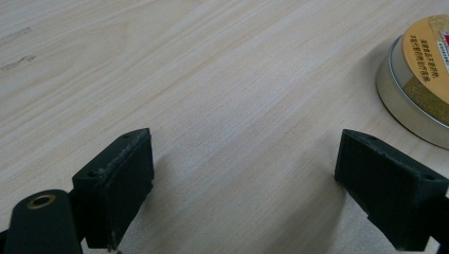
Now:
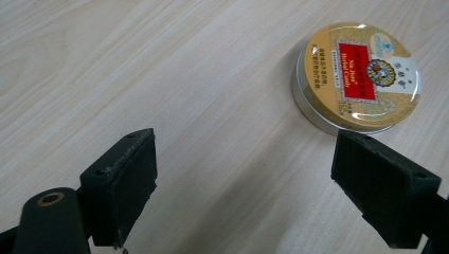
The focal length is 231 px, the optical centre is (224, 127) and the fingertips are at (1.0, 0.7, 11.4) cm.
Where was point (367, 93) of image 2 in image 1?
out of view
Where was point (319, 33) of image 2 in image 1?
[416, 24]
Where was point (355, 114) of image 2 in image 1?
out of view
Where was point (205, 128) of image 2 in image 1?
[274, 127]
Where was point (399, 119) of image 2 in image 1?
out of view
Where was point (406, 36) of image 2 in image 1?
out of view
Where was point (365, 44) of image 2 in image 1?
out of view
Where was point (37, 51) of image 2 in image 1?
[98, 39]
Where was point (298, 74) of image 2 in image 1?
[391, 70]
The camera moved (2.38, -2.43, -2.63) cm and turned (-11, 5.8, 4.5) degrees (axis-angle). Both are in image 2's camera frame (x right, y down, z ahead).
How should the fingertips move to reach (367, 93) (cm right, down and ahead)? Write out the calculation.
Match in image 1: out of view, so can't triangulate
Depth: about 12.8 cm
Right of the camera = (x - centre x) * depth / focal length = (367 - 224) * 12.8 / 231 = 7.9 cm
Down from the camera = (y - centre y) * depth / focal length = (93 - 127) * 12.8 / 231 = -1.9 cm
From the fingertips = (right, down, depth) - fingertips = (7.9, -1.9, 12.8) - (1.0, 0.7, 11.4) = (6.9, -2.6, 1.4) cm
Would the fingertips close on that exact spot? no
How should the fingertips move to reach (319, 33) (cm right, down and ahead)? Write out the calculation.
Match in image 1: (416, 24)
Lens distortion: small
With the camera's turn undone = (416, 24) rotated by (11, -5.8, -4.5) degrees = (388, -39)
Parallax in y = -39 - 33 = -72 px
Pixels from centre = -39 - 127 = -166 px
Depth = (focal length * move down - pixels from centre * move ahead) / parallax = (231 * (-2.43) - (-166) * (-2.63)) / (-72) = (-561.33 - 436.58) / (-72) = -997.91 / (-72) = 13.9 cm
Right of the camera = (x - centre x) * depth / focal length = (319 - 224) * 13.9 / 231 = 5.7 cm
Down from the camera = (y - centre y) * depth / focal length = (33 - 127) * 13.9 / 231 = -5.7 cm
From the fingertips = (right, down, depth) - fingertips = (5.7, -5.7, 13.9) - (1.0, 0.7, 11.4) = (4.7, -6.4, 2.5) cm
Would the fingertips close on that exact spot? no
